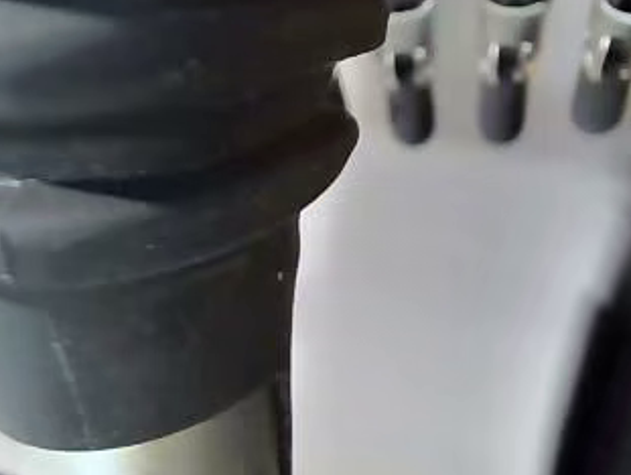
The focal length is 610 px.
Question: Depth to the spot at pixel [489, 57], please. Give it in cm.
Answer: 15.5 cm from the camera.

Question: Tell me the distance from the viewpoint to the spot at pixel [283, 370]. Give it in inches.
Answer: The camera is 3.2 in from the spot at pixel [283, 370].

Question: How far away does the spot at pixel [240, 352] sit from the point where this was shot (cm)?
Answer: Depth: 7.2 cm.

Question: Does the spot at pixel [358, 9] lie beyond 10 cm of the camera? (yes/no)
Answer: no

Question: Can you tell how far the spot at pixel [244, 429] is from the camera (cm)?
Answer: 7.8 cm or so.

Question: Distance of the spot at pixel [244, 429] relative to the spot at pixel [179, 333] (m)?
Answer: Around 0.018 m.

